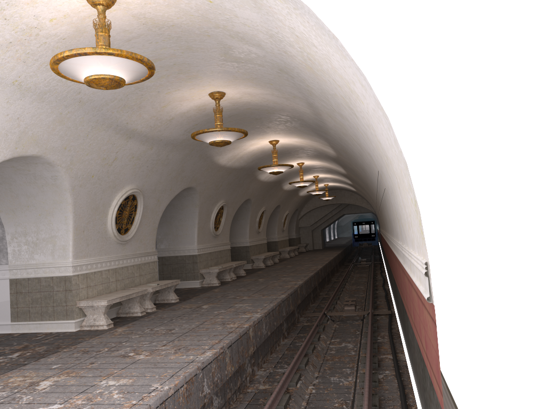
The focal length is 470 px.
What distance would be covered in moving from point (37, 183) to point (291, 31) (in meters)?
5.67

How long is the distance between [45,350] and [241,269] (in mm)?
10349

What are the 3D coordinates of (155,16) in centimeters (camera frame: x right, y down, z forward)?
(-132, -212, 531)

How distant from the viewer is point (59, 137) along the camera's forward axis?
710 cm

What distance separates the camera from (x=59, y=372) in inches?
221

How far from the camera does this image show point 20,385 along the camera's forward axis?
17.1ft

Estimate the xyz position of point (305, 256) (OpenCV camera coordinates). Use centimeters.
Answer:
(176, 287, 2580)

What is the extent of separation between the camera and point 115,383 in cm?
502

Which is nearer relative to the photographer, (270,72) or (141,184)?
(270,72)

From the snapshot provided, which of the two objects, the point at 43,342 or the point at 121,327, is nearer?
the point at 43,342

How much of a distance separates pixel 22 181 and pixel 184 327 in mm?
3651

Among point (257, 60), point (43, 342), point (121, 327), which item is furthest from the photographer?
point (121, 327)

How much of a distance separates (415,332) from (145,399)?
2787mm

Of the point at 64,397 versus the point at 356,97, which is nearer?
the point at 356,97

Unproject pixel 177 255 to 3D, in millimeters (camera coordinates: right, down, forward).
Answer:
(-2895, 1540, 14301)

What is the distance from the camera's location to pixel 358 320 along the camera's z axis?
1322 cm

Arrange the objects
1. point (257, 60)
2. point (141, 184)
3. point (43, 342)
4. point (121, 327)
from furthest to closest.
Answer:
point (141, 184) → point (121, 327) → point (43, 342) → point (257, 60)

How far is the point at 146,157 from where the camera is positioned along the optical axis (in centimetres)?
968

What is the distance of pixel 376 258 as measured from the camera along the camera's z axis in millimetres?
35657

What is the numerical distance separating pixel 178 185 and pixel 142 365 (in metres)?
6.76

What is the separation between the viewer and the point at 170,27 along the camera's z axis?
18.5ft

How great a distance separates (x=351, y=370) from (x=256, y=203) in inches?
473

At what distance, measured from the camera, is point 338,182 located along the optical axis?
25507 millimetres
